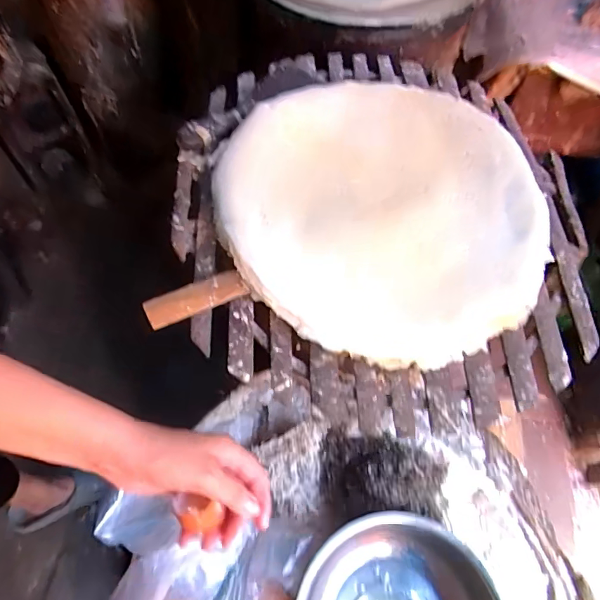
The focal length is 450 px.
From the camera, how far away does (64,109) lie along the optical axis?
1377 millimetres

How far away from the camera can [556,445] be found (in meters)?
1.220

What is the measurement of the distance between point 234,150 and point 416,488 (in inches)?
16.26

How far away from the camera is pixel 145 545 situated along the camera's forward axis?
1.460ft

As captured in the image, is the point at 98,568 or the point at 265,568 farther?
the point at 98,568

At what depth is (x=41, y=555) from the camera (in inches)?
39.50

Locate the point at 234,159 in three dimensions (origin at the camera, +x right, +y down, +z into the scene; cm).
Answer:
(-7.2, -15.3, 48.6)

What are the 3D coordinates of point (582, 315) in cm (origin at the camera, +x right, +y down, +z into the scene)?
(30.0, 1.7, 47.4)

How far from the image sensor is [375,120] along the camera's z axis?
52.2 cm

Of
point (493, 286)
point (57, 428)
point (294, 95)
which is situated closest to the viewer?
point (57, 428)

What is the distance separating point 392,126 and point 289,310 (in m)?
0.264

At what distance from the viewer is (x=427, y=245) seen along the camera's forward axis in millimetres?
468

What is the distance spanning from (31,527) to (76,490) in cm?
11.9

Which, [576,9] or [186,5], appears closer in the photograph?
[576,9]

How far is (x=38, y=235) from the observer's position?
56.77 inches

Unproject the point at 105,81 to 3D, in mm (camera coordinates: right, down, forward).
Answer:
(-563, -630, 1289)

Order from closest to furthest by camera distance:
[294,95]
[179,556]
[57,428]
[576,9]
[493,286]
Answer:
[57,428], [179,556], [493,286], [294,95], [576,9]

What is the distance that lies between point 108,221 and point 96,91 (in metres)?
0.413

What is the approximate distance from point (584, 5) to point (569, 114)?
0.730 feet

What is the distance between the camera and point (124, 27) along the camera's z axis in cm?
116.9

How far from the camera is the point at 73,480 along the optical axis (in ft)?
3.435

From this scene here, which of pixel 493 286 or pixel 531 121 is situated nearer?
pixel 493 286

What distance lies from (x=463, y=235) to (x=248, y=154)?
0.248m
